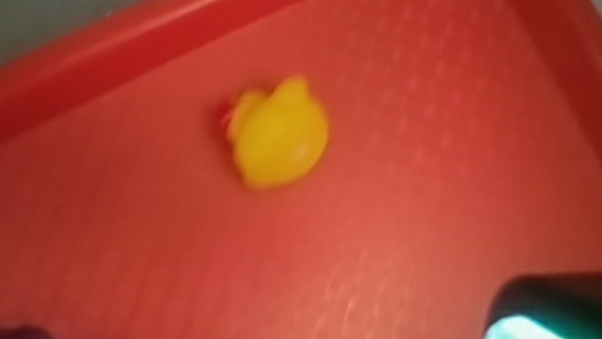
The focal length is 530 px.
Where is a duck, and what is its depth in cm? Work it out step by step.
Location: (275, 134)
Edge pixels: (231, 149), (326, 118)
Span in pixels = √((326 - 231)² + (149 - 118)²) = 100 px
Real span ≈ 3.0 cm
Distance = focal length · real span / span in pixels = 530 · 3.0 / 100 = 15.9 cm
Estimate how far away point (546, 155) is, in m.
0.183
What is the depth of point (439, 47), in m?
0.185
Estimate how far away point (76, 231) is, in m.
0.161
